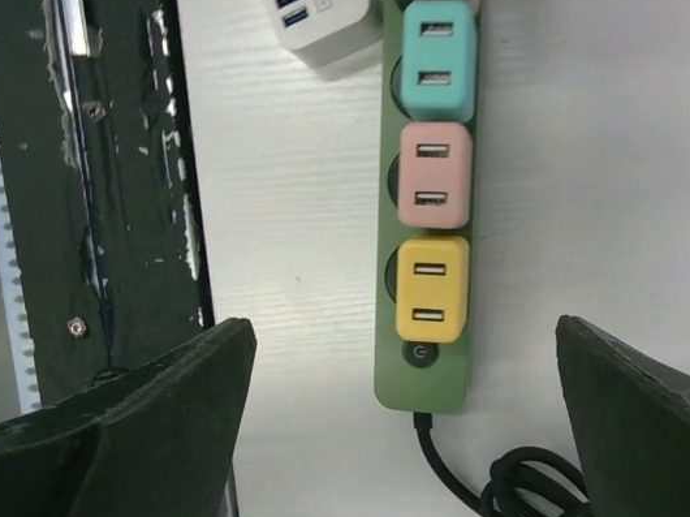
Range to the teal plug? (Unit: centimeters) approximately 20.8cm
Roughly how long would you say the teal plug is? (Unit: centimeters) approximately 4.4cm
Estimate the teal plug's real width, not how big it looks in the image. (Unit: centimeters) approximately 2.8cm
